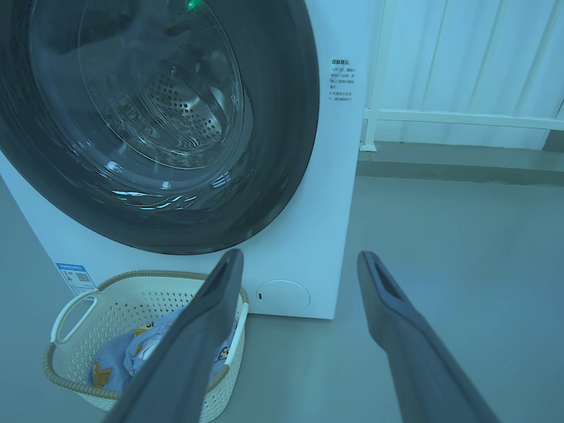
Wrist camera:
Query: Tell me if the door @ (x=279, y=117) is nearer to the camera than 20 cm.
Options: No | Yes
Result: No
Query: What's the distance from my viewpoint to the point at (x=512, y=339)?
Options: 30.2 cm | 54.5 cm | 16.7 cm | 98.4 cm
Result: 54.5 cm
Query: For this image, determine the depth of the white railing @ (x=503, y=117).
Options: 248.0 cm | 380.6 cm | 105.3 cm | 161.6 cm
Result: 105.3 cm
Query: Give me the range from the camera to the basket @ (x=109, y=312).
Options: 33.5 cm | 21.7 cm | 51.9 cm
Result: 51.9 cm
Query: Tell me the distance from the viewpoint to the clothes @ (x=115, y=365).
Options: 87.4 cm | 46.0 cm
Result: 46.0 cm
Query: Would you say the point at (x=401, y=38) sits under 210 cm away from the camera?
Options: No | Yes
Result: Yes
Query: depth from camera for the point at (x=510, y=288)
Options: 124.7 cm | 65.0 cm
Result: 65.0 cm
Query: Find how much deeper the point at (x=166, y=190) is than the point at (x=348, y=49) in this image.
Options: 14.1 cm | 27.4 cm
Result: 14.1 cm
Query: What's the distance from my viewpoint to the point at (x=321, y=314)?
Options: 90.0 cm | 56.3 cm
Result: 56.3 cm
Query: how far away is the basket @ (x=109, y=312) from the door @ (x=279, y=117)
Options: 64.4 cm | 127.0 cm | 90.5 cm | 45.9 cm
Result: 45.9 cm
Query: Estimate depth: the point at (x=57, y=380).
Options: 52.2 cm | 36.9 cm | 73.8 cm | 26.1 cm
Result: 36.9 cm
